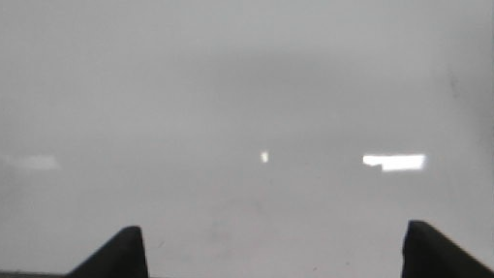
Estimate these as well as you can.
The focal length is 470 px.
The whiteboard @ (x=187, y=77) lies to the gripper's left.
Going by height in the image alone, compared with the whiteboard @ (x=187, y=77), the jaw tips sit lower.
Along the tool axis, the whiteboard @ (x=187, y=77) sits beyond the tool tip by 22 centimetres.
